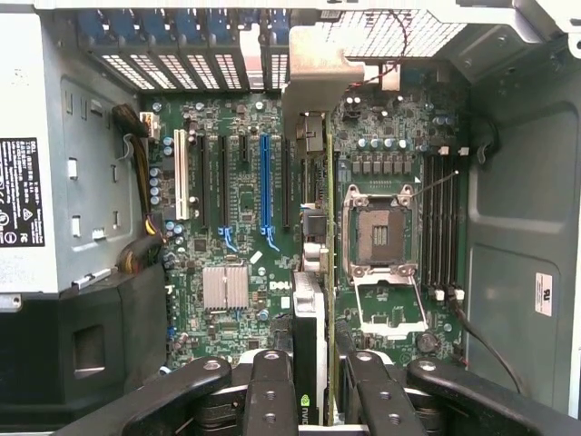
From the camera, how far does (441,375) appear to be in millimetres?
95

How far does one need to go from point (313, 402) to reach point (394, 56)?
0.300m

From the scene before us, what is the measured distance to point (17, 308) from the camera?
21.4cm

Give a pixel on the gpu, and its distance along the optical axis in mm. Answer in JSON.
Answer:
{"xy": [309, 336], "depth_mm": 123}

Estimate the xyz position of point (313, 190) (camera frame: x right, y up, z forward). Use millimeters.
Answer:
(24, 32, 357)

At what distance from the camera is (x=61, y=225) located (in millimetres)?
221

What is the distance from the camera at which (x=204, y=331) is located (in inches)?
14.45

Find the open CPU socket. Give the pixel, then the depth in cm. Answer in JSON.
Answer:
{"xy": [379, 234], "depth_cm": 36.4}

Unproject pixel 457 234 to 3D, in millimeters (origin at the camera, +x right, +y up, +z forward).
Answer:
(173, -13, 367)

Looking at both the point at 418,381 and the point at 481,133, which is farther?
the point at 481,133

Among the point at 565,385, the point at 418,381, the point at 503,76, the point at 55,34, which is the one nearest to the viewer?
the point at 418,381

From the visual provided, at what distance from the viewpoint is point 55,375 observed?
8.57 inches

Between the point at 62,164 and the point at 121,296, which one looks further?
the point at 121,296

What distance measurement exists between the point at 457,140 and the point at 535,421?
13.18 inches

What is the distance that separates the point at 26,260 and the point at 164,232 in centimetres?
14.6

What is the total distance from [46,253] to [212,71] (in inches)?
7.17

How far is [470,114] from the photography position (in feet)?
1.174

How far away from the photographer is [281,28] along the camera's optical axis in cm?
23.4

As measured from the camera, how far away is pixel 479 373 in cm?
35.0
